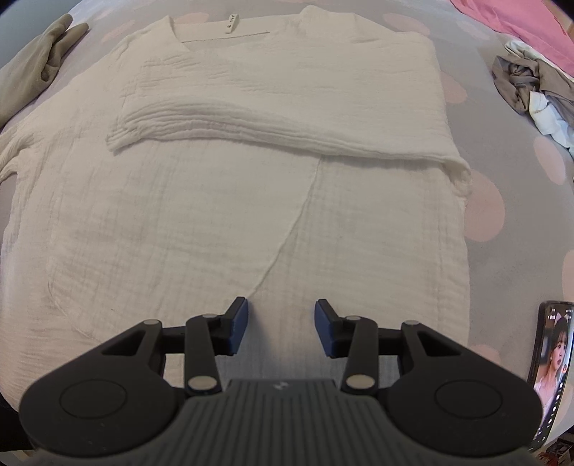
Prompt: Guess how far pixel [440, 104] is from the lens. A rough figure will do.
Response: roughly 19 cm

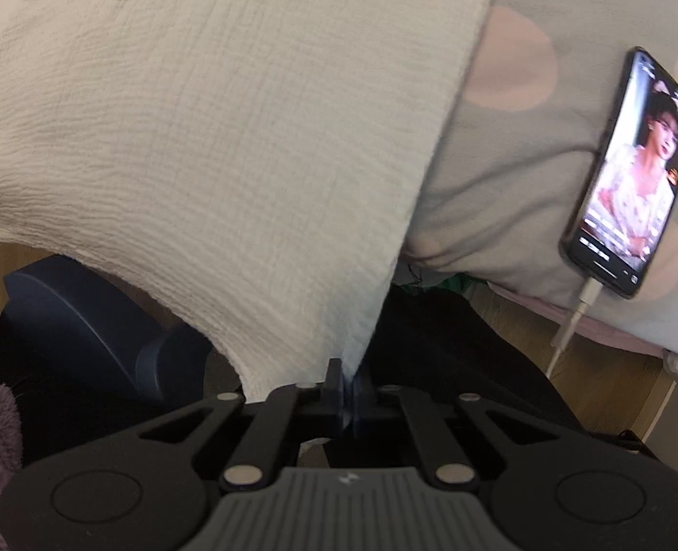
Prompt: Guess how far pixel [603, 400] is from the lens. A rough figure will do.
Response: roughly 101 cm

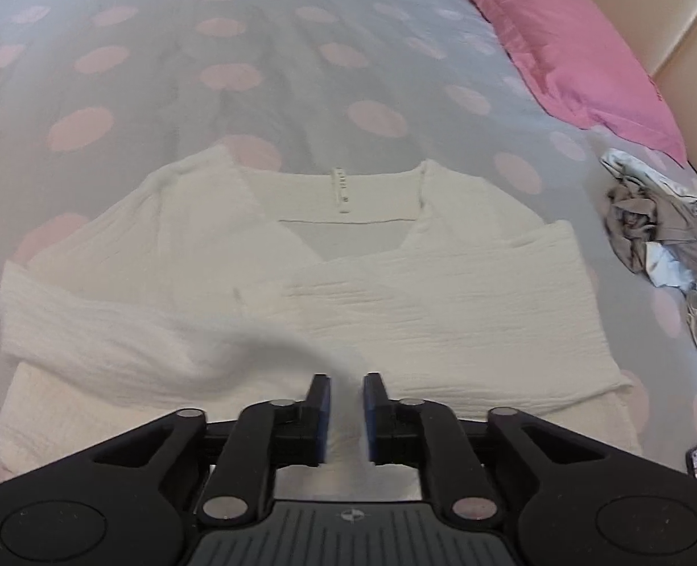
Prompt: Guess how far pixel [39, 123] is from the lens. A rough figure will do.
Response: roughly 34 cm

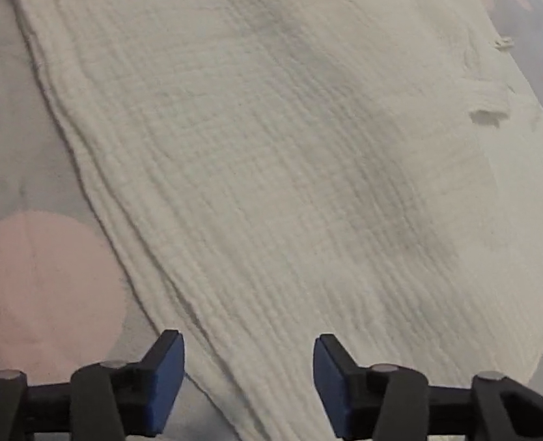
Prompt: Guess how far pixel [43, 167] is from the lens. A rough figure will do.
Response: roughly 20 cm

